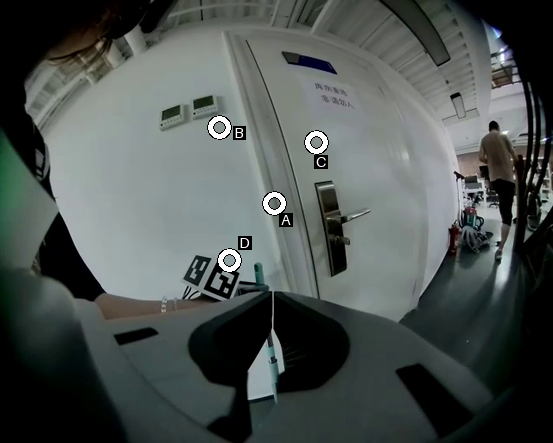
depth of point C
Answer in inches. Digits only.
15.5

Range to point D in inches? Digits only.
13.9

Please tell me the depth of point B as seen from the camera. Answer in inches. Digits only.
12.6

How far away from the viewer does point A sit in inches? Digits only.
13.8

